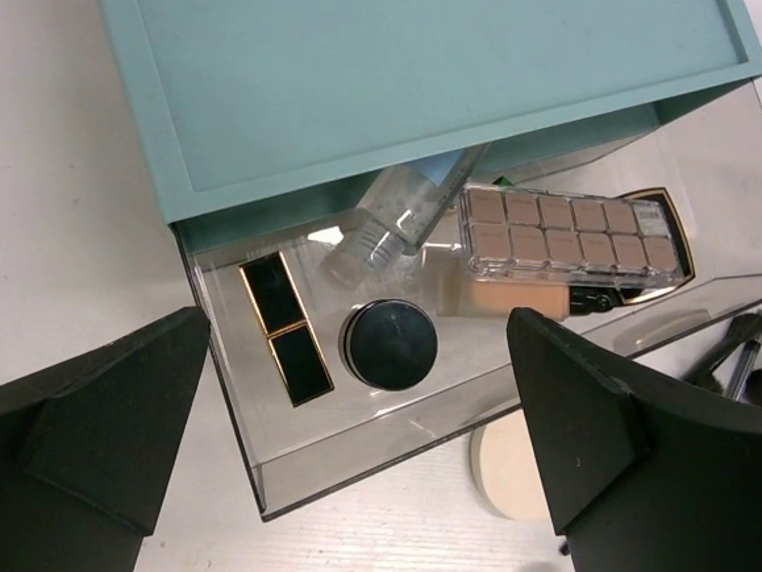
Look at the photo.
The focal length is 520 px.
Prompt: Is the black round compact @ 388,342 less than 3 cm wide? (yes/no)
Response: No

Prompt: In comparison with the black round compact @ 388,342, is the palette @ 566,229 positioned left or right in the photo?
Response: Right

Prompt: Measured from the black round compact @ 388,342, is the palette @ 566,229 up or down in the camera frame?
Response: Up

